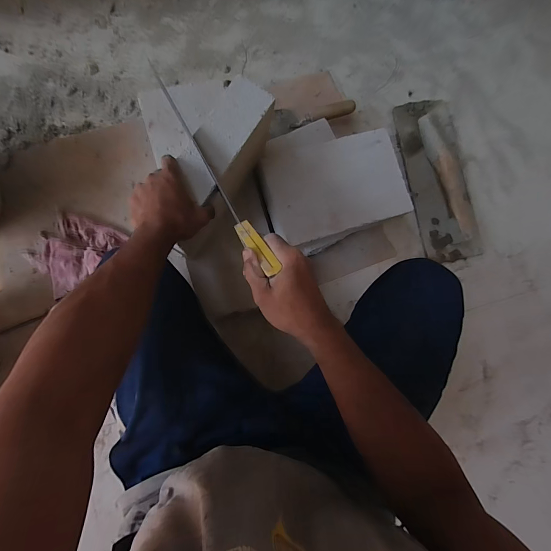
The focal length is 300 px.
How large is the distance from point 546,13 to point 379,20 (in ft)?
1.657

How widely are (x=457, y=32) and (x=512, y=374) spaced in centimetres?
98.7

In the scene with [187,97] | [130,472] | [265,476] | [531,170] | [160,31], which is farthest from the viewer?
[531,170]

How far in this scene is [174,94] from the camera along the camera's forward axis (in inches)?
26.54

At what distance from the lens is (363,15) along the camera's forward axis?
0.840m

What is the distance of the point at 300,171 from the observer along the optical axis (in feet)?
2.092

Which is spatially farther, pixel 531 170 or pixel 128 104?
pixel 531 170

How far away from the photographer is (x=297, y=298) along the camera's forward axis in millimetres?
339

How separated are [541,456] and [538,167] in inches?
31.28

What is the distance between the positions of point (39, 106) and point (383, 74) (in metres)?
0.878

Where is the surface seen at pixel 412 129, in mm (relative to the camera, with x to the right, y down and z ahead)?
(372, -397, 819)

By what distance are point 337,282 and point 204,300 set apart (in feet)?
1.105

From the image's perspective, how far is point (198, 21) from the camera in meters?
0.775

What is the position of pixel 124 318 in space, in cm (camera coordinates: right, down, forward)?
(-15.7, 4.4, 31.3)

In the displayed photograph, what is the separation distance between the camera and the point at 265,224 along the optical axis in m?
0.686

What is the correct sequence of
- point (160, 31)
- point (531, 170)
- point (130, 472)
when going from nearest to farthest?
point (130, 472)
point (160, 31)
point (531, 170)

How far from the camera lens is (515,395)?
82.2 cm

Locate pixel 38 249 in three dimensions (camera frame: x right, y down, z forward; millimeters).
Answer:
(-528, -58, 670)

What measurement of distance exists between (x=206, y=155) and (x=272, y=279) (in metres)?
0.257

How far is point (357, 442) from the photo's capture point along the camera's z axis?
13.36 inches

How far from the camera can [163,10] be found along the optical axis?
76.2 centimetres

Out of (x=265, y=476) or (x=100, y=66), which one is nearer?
(x=265, y=476)

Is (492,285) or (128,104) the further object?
(492,285)
